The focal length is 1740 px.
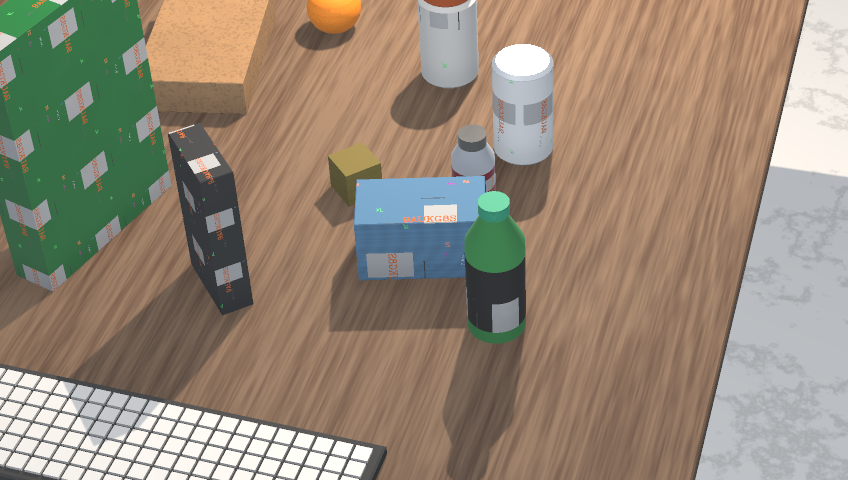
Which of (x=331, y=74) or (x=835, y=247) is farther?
(x=835, y=247)

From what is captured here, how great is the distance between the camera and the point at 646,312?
1741 millimetres

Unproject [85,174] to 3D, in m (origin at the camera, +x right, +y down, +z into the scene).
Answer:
(-0.346, -0.067, 1.783)

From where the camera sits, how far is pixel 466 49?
6.553 feet

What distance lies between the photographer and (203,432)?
5.330 feet

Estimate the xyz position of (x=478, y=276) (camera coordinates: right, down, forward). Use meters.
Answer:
(0.052, 0.035, 1.665)

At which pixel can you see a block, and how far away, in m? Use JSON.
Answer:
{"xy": [352, 170], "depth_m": 1.862}

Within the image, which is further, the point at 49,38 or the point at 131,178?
the point at 131,178

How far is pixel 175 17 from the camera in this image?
2090 millimetres

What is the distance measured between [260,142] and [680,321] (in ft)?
1.766

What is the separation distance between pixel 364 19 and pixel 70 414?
710 millimetres

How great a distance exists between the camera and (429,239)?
1756 mm

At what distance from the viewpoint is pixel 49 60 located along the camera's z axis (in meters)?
1.675

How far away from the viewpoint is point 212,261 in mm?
1718

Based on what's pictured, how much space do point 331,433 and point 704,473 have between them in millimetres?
872

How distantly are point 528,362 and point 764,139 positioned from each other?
1.421 feet

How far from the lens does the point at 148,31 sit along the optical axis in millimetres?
2149

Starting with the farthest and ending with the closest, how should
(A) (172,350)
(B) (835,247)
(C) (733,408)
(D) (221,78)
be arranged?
(B) (835,247)
(C) (733,408)
(D) (221,78)
(A) (172,350)
